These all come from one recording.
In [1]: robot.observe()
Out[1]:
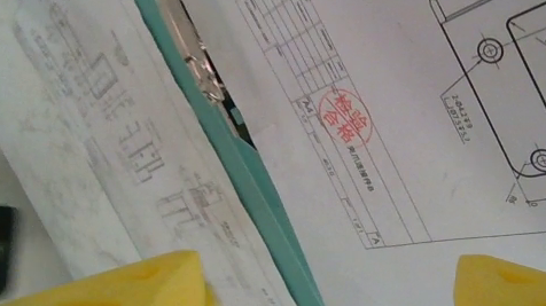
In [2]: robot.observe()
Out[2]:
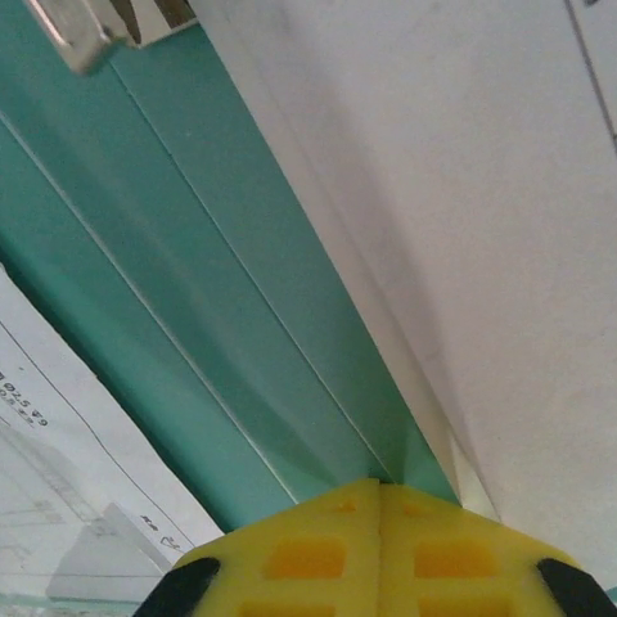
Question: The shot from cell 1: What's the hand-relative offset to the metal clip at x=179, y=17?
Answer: Move the gripper 6.6cm to the left, 2.3cm up and 12.4cm forward.

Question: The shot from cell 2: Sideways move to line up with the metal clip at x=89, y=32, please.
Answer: For the metal clip at x=89, y=32: 3.1cm to the left.

